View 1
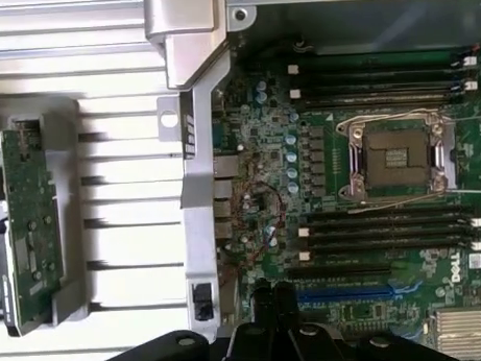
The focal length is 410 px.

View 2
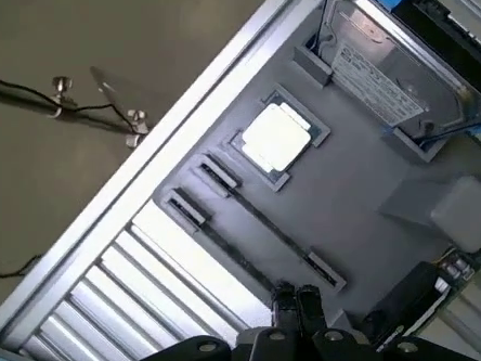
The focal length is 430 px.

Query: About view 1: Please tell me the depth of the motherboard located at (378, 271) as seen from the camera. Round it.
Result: ~14 inches
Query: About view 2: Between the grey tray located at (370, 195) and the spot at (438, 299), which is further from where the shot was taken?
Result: the grey tray located at (370, 195)
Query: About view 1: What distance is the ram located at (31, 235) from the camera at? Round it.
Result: ~13 inches
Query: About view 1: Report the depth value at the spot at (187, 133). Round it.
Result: ~9 inches
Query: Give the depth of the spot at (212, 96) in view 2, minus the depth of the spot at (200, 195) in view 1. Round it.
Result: 6 inches
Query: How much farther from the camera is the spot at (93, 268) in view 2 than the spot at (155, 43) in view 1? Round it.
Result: 5 inches
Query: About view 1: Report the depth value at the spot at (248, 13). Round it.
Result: ~8 inches
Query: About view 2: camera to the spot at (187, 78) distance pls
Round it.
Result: ~47 inches
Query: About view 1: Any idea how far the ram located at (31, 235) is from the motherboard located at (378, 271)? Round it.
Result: ~11 inches
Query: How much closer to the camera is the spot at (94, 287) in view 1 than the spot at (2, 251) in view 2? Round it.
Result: 34 inches
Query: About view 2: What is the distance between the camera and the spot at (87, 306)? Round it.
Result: ~14 inches
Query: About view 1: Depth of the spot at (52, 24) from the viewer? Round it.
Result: ~15 inches
